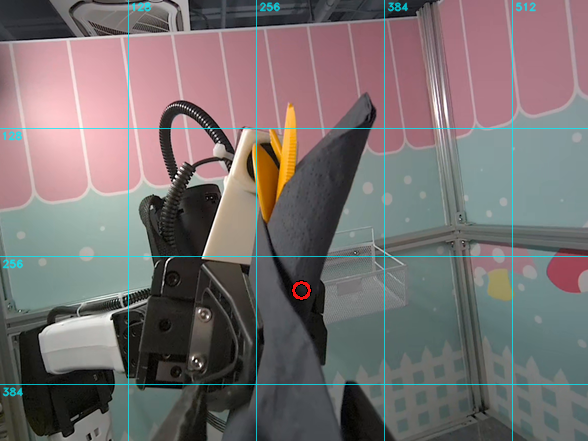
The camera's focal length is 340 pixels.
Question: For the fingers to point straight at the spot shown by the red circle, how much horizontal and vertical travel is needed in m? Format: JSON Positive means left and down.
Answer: {"left_m": -0.010, "down_m": -0.020}

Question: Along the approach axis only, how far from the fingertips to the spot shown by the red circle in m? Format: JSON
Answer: {"answer_m": 0.022}

